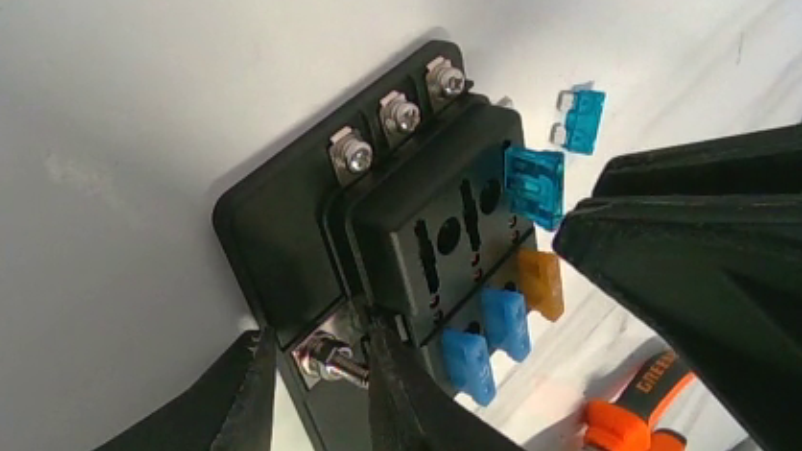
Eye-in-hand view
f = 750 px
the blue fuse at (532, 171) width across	1 cm
